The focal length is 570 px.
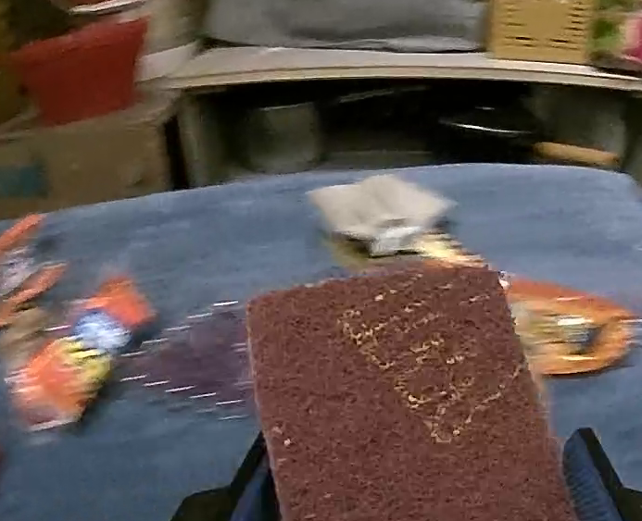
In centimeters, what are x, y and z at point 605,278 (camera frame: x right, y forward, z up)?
(18.8, 34.8, -1.0)

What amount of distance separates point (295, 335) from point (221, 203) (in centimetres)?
37.1

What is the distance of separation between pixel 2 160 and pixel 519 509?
2.789 ft

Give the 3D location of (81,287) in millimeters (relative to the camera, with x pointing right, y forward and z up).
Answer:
(-176, 395, -17)

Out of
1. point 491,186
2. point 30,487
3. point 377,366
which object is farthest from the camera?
point 491,186

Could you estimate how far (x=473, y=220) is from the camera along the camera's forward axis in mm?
427

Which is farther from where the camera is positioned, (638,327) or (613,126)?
(613,126)

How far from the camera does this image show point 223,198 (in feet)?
1.553

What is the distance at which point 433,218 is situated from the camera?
0.389 m

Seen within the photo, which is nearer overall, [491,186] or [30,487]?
[30,487]

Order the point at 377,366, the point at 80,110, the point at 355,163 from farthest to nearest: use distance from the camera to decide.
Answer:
the point at 355,163
the point at 80,110
the point at 377,366

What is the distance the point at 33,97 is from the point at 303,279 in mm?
641

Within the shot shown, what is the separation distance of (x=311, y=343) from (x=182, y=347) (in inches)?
9.12

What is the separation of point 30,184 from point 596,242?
2.407 ft

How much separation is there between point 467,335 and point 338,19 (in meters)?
0.827

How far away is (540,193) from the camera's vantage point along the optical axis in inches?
17.91

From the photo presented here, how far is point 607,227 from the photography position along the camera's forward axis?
400mm

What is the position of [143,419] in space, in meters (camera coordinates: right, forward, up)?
(-0.097, 0.288, -0.082)

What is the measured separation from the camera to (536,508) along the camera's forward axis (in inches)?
3.76

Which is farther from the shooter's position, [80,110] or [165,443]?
[80,110]

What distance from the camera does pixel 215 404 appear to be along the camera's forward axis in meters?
0.288

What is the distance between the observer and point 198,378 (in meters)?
0.304

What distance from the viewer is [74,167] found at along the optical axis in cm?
73.8
